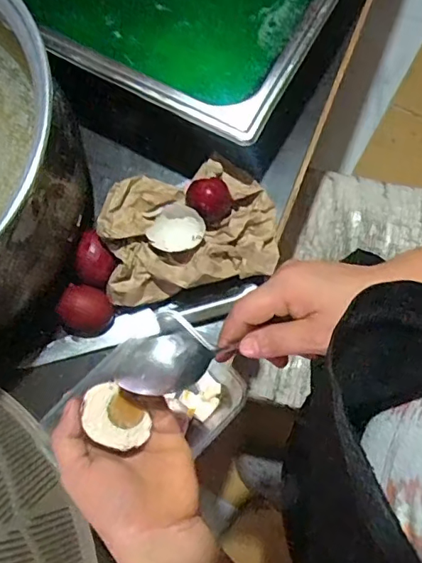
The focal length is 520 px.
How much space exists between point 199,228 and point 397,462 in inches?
11.01

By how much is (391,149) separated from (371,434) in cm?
127.5

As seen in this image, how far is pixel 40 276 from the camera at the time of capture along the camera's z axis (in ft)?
1.657

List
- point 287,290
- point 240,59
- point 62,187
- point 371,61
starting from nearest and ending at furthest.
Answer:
point 287,290
point 62,187
point 240,59
point 371,61

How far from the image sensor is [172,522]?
13.37 inches

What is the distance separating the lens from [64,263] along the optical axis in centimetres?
51.4

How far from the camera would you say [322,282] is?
351 millimetres

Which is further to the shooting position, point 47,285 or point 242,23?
point 242,23

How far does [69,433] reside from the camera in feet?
1.198

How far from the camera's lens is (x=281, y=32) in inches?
21.92

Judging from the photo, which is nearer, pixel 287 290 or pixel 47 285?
pixel 287 290

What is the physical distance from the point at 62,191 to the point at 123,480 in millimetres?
286

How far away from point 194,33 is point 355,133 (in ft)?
3.443

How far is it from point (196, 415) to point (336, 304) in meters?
0.223

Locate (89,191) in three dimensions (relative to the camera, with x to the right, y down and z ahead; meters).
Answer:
(-0.129, -0.096, 0.551)

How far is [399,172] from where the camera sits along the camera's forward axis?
1.460 metres

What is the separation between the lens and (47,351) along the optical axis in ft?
1.728

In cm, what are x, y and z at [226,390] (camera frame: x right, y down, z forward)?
(1.5, 10.7, 51.9)

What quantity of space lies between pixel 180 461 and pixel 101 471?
54 millimetres

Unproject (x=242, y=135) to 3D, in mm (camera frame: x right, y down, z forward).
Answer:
(29, -135, 482)

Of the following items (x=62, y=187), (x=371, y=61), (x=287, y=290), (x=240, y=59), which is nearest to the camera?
(x=287, y=290)

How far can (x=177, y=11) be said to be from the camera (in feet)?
1.886

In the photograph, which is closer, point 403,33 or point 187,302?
point 187,302
